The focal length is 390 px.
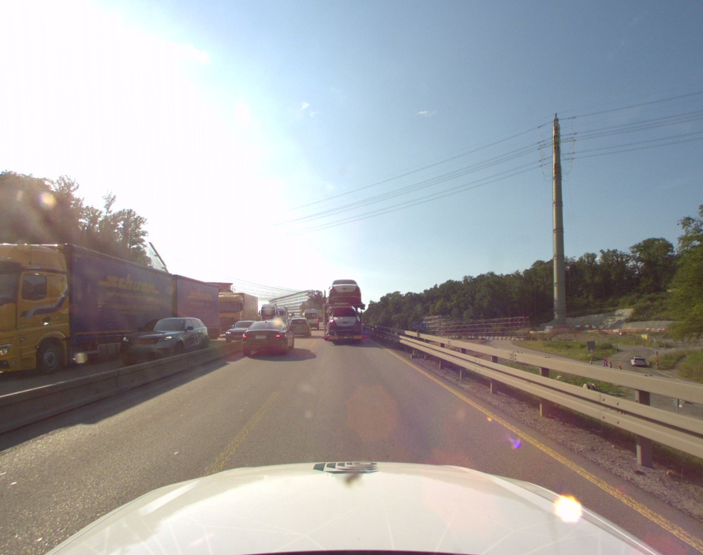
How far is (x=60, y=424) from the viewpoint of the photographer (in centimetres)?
550

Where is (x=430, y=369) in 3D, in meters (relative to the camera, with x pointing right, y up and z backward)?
(2.38, -2.77, -11.66)

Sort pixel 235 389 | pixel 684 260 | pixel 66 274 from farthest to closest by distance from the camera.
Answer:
pixel 684 260 → pixel 66 274 → pixel 235 389

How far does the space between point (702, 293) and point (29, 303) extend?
76.3 m

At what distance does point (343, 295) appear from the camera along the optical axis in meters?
21.6

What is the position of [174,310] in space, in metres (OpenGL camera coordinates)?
(-9.63, -1.78, -20.64)

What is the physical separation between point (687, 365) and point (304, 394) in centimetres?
6302

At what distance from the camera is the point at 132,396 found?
7447 mm

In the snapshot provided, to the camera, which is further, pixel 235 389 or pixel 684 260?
pixel 684 260

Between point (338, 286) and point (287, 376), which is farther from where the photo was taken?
point (338, 286)

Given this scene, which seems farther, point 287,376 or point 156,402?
point 287,376

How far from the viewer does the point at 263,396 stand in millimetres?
7450

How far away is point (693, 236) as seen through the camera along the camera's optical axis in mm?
54466

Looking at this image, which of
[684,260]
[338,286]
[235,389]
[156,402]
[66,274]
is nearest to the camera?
[156,402]

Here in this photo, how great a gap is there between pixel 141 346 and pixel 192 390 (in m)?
5.47

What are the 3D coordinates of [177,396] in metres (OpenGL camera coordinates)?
(-3.54, -2.37, -7.54)

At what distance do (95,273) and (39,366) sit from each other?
12.8ft

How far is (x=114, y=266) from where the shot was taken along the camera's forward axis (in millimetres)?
14795

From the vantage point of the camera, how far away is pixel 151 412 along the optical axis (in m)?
6.17

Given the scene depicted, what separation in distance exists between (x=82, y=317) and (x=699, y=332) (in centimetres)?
6878

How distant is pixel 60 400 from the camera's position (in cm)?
621

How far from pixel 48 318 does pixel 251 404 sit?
847cm

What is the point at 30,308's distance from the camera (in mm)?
10549
